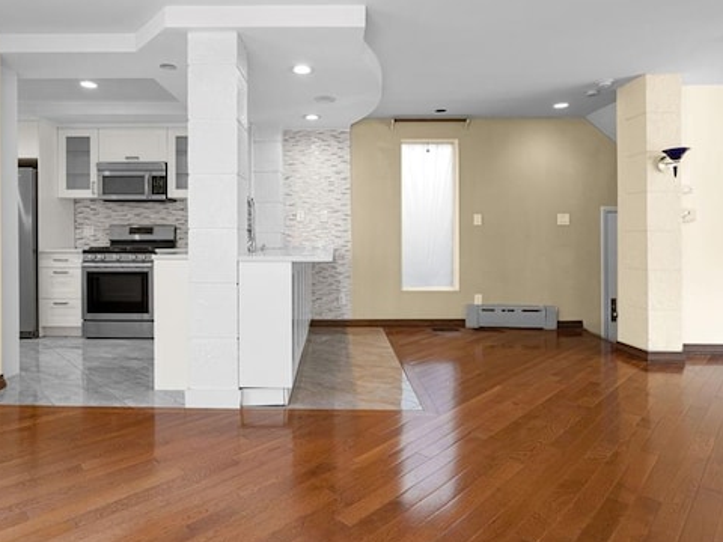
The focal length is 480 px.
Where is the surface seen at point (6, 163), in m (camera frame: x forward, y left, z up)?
(3.29, 2.56, 0.78)

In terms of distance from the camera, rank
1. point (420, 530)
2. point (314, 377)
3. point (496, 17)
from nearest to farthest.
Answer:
1. point (420, 530)
2. point (496, 17)
3. point (314, 377)

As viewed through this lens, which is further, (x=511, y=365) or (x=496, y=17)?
(x=511, y=365)

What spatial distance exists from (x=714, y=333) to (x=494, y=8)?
3.59 m

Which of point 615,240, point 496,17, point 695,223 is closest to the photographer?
point 496,17

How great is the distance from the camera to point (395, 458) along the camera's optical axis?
226 centimetres

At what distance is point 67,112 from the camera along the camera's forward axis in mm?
4551

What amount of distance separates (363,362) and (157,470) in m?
2.21

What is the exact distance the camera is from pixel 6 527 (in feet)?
5.33

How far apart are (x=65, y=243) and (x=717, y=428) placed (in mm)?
5865

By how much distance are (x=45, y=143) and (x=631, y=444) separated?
18.6 feet

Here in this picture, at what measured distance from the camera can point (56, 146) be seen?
4956 mm

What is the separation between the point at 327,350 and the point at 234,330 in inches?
68.7

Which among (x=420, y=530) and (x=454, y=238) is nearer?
(x=420, y=530)

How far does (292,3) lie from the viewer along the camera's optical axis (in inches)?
108

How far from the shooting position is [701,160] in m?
4.49

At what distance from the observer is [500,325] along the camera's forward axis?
5726 millimetres

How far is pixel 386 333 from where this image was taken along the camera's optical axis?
5.44 meters

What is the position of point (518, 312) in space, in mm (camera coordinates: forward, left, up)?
(5719, -1798, -471)

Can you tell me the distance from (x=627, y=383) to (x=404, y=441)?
2021 mm

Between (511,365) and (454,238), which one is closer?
(511,365)

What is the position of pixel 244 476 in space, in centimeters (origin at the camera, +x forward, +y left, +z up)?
(205, 50, -87)

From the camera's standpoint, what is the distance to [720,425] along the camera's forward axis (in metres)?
2.82
